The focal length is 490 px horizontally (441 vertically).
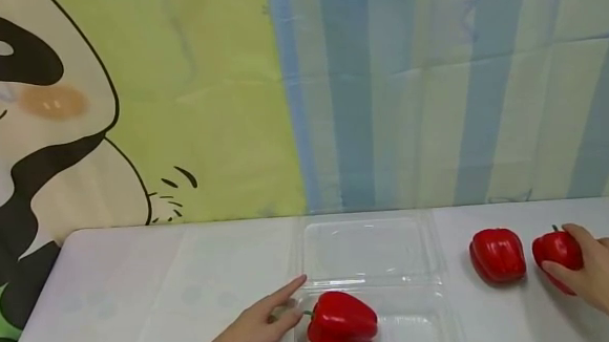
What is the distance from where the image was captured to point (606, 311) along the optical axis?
56.6cm

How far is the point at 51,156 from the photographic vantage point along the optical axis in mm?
784

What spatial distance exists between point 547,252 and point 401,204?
0.24 m

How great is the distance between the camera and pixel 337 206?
869mm

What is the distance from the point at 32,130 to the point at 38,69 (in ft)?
0.42

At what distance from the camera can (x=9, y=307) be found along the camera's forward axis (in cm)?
76.6

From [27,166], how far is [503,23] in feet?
2.40

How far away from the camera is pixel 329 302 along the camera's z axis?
0.69 m

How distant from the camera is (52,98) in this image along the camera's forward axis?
26.94 inches

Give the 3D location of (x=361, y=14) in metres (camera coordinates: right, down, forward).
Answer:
(0.068, -0.209, 0.572)

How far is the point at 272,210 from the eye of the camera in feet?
2.88

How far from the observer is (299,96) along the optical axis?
26.70 inches

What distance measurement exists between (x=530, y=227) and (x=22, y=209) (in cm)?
78.4

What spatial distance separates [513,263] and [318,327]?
0.29 metres

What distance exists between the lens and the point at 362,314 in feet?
2.27

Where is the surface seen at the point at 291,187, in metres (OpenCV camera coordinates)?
(-0.022, 0.028, 0.832)

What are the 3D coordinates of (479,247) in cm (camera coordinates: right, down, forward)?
(25.6, 12.2, 75.1)

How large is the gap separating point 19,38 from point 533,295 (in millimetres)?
804
